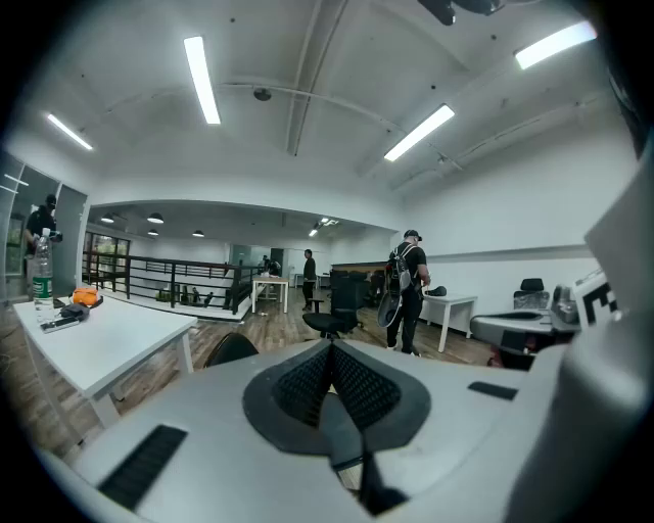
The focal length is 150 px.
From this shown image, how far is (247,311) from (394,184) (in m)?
4.640

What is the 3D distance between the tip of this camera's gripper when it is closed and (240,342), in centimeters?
57.1

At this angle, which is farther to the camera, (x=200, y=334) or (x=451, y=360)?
(x=200, y=334)

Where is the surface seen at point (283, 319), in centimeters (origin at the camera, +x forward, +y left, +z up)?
(296.9, 90.4, -112.9)

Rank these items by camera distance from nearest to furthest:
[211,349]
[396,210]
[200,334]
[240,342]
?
[240,342] → [211,349] → [200,334] → [396,210]

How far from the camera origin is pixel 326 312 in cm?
383.3

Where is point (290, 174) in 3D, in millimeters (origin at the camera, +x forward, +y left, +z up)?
(2876, 771, 1849)

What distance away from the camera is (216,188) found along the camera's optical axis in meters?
2.441

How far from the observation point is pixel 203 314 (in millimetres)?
2338

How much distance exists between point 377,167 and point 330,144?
1086 mm

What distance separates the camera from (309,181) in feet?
9.806

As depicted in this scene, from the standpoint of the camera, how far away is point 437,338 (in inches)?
83.92

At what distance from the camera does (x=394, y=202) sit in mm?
3644

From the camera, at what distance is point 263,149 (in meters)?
2.676

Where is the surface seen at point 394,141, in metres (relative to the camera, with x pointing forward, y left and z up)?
(2.201, -1.188, 2.183)

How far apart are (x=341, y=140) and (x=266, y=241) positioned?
3820 millimetres

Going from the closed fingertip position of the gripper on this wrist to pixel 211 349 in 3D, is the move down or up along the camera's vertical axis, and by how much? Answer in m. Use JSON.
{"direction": "down", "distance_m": 0.975}

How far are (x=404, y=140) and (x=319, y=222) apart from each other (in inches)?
153.27

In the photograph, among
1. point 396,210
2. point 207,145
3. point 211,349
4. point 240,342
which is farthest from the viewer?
point 396,210

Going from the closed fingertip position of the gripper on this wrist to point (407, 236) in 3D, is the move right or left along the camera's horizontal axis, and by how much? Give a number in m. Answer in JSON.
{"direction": "right", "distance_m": 1.025}

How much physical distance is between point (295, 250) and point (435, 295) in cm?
458.5

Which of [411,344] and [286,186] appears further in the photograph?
[286,186]

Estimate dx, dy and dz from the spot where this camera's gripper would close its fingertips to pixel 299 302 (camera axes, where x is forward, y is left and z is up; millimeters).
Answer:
(4512, 876, -1154)

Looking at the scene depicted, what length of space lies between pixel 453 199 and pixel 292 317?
4089 millimetres

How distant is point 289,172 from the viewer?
2.866 meters

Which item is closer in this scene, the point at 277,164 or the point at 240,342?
the point at 240,342

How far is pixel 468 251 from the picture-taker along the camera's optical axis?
217.7cm
